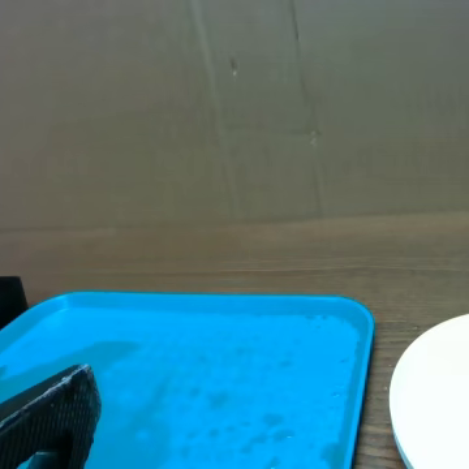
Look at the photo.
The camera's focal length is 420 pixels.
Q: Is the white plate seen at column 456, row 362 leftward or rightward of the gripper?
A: right
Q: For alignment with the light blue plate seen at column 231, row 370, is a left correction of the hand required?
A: yes
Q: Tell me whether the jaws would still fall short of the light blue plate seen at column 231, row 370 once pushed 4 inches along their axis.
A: yes
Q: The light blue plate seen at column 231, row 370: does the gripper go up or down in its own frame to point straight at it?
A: down
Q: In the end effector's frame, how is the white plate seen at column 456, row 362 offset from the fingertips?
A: 4.6 inches to the right; 5.9 inches down; 7.0 inches forward
